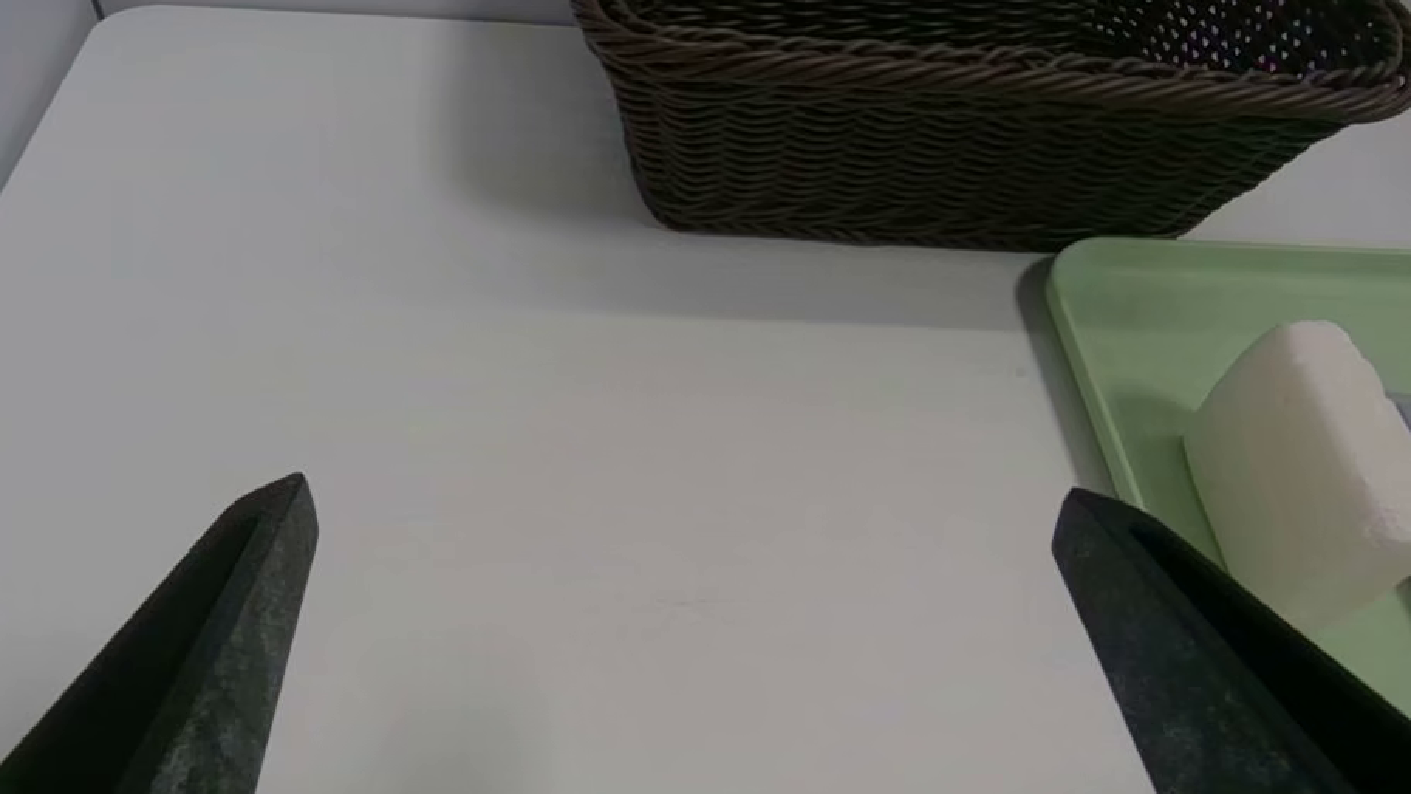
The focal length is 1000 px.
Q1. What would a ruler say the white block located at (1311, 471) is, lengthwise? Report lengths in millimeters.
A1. 86

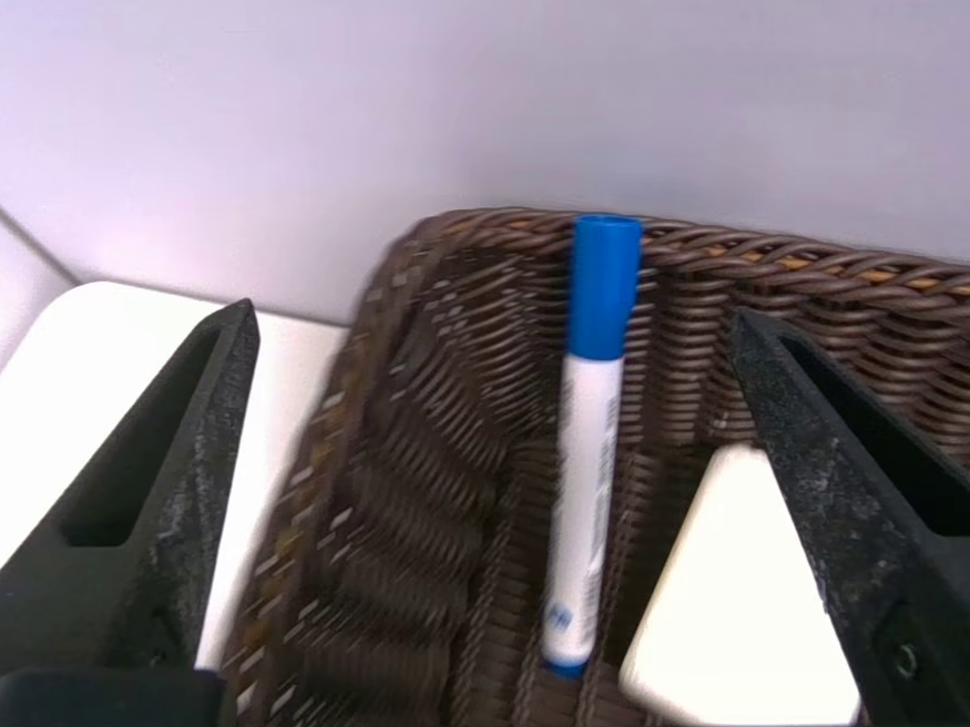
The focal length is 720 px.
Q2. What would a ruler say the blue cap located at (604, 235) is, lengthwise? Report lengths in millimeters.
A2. 39

